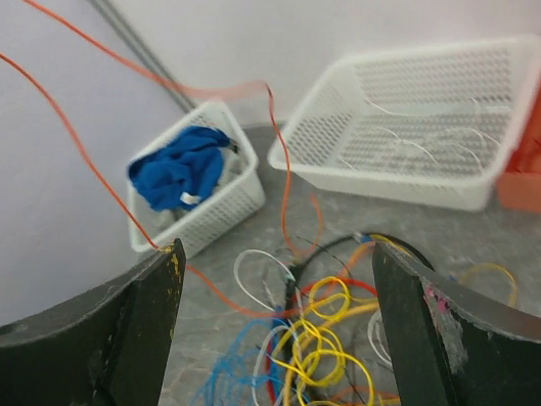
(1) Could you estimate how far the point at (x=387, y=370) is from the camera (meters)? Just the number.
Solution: 0.446
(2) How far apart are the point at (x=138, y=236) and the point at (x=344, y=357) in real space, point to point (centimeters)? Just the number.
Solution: 41.4
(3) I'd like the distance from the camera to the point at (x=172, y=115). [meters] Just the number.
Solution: 1.004
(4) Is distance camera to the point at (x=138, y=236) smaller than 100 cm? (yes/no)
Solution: Yes.
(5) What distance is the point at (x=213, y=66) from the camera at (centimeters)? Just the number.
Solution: 88.2
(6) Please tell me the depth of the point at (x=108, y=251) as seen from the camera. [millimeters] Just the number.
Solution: 893
